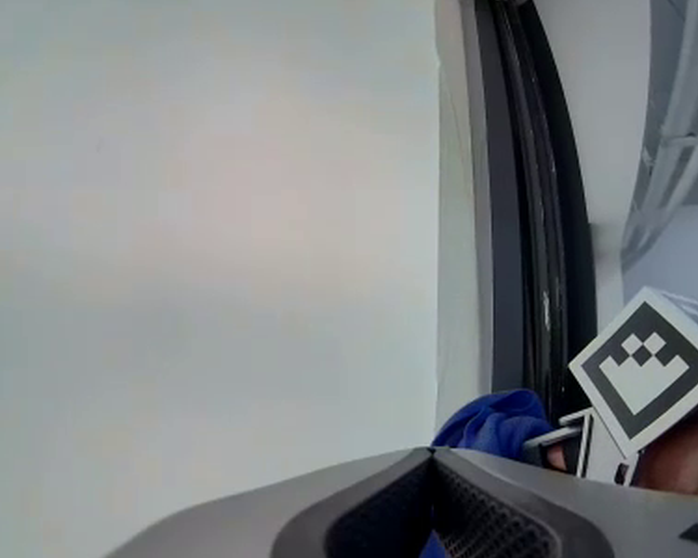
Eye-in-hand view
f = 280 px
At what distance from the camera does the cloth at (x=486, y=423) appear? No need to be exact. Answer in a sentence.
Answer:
The distance from the camera to the cloth at (x=486, y=423) comes out to 0.18 metres.
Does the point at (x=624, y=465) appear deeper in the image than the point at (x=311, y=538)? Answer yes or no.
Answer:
yes
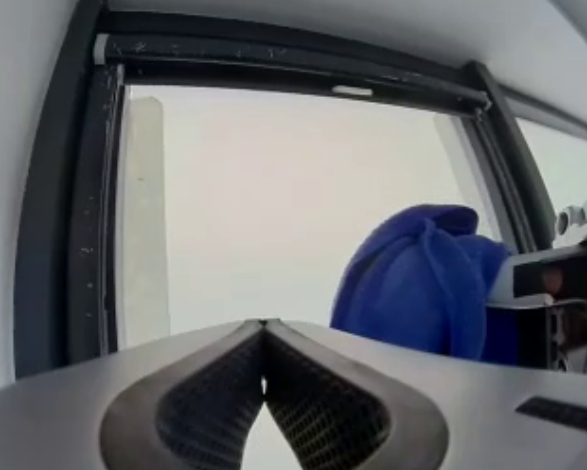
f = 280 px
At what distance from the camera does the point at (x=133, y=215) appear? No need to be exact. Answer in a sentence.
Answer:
The distance from the camera to the point at (x=133, y=215) comes out to 0.36 metres.
